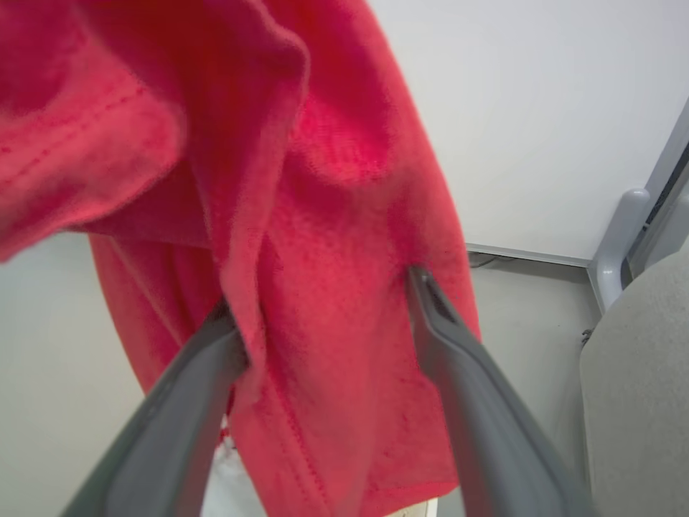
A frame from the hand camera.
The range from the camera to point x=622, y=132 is 521 millimeters.
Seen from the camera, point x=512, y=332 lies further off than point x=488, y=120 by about 88 millimeters.
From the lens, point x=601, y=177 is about 572 millimeters away.
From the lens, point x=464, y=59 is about 523 millimeters away.
